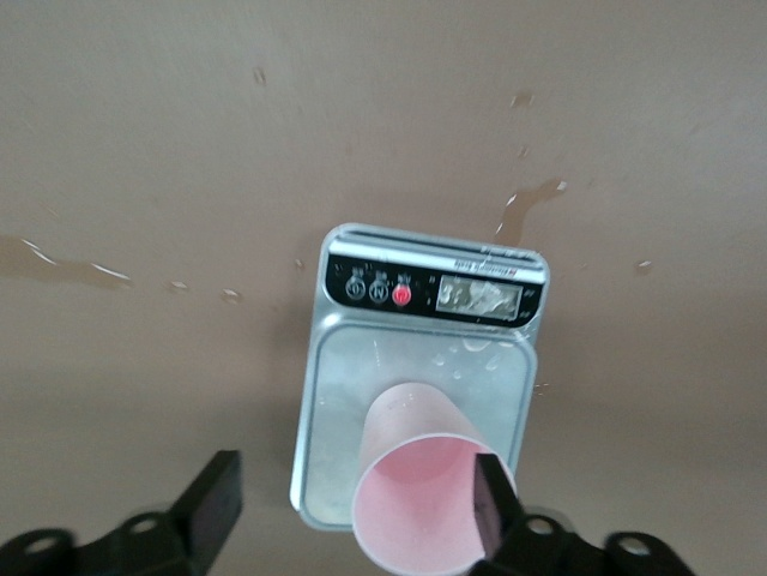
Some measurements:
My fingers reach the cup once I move 24 mm right, 61 mm down and 65 mm forward.
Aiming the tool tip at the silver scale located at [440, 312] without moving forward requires 42 mm right and 40 mm up.
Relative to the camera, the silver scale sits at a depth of 280 mm.
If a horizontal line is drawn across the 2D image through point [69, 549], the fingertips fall above it.
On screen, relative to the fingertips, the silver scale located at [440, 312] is higher.
